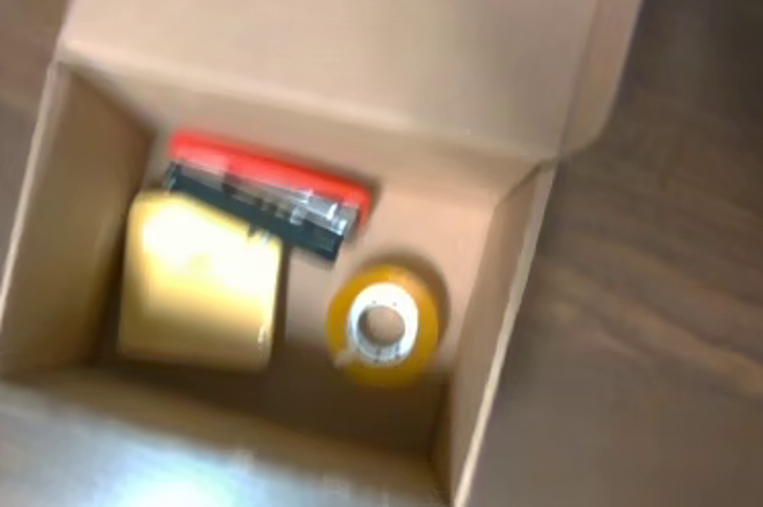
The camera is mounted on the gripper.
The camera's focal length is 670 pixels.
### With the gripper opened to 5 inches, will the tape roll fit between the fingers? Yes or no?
Yes

